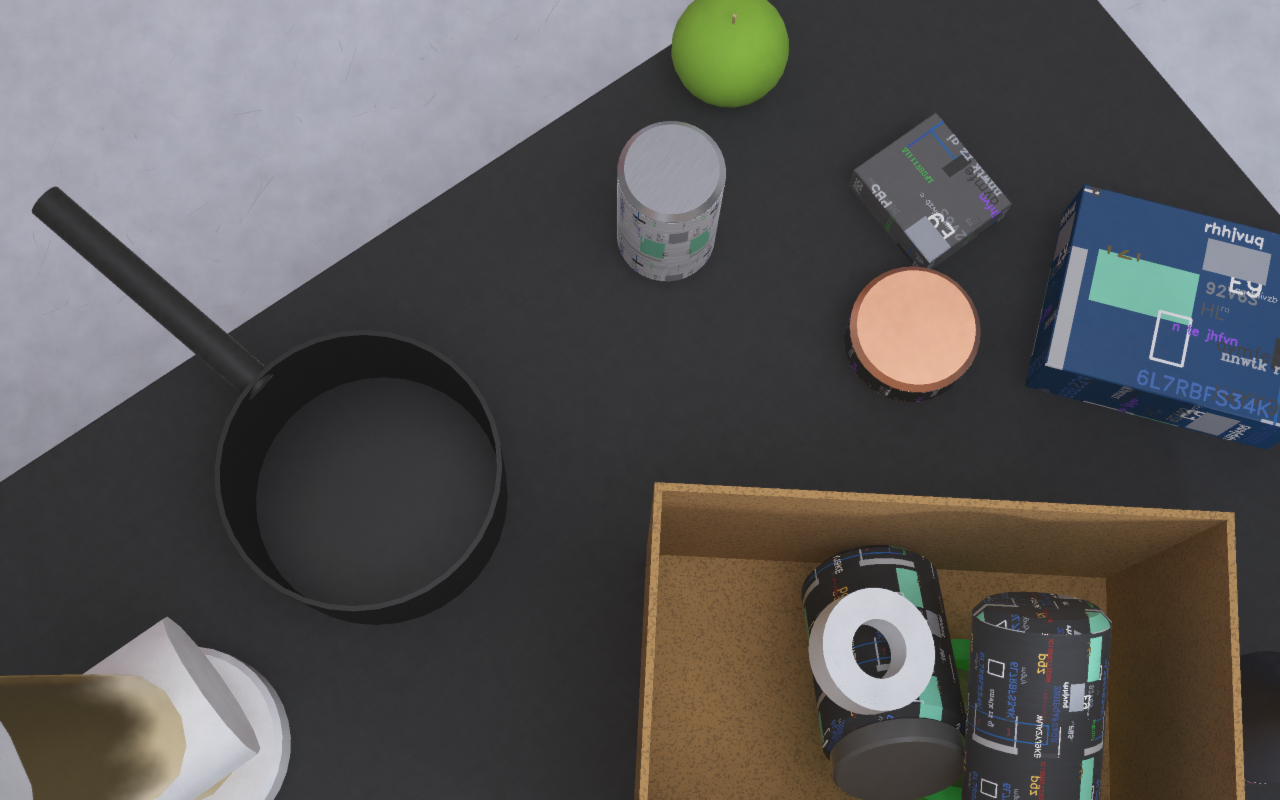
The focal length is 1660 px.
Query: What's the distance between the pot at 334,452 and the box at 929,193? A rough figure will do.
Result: They're about 43 centimeters apart.
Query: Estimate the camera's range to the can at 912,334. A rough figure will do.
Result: 107 centimeters from the camera.
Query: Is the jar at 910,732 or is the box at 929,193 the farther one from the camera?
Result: the box
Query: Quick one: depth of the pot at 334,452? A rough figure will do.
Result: About 108 centimeters.
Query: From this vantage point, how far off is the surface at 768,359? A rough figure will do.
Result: It's about 110 centimeters away.
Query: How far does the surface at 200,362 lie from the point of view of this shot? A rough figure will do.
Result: Somewhere near 110 centimeters.
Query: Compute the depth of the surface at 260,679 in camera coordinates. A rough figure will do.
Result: The camera is 102 centimeters from the surface at 260,679.
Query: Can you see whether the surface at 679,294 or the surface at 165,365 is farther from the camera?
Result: The surface at 165,365, by depth.
